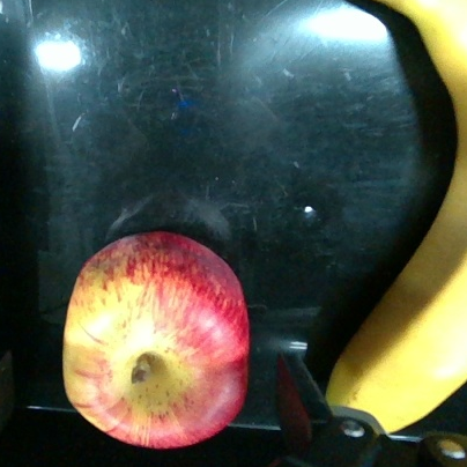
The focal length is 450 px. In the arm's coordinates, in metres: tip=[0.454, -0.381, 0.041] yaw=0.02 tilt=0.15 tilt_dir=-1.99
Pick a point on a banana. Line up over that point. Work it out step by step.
Banana: at (465, 290)
Where the gripper would land: (144, 377)
Offset right in the image: about 0.115 m
Offset up in the image: about 0.032 m
Image right, in the arm's axes = (cos(yaw), sin(yaw)) = (cos(0.02), sin(0.02)) = (1.000, 0.020)
Image up, in the arm's axes = (-sin(yaw), cos(yaw)) = (-0.020, 1.000)
Move = offset right * image right + offset up * image up = 0.115 * (1.000, 0.020) + 0.032 * (-0.020, 1.000) = (0.114, 0.034) m
New position = tip + move = (0.454, -0.381) + (0.114, 0.034) = (0.568, -0.347) m
Length of the move = sqrt(0.114^2 + 0.034^2) = 0.119 m
Lined up to begin with (within 0.02 m)? 0.119 >= 0.02, so no
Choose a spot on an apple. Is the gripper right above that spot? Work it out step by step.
Apple: at (157, 327)
Where the gripper would land: (144, 377)
Offset right in the image: about 0.008 m
Offset up in the image: about 0.031 m
Image right, in the arm's axes = (cos(yaw), sin(yaw)) = (cos(0.02), sin(0.02)) = (1.000, 0.020)
Image up, in the arm's axes = (-sin(yaw), cos(yaw)) = (-0.020, 1.000)
Move = offset right * image right + offset up * image up = 0.008 * (1.000, 0.020) + 0.031 * (-0.020, 1.000) = (0.007, 0.031) m
New position = tip + move = (0.454, -0.381) + (0.007, 0.031) = (0.461, -0.350) m
Length of the move = sqrt(0.007^2 + 0.031^2) = 0.032 m
Lined up (within 0.02 m)? 0.032 >= 0.02, so no
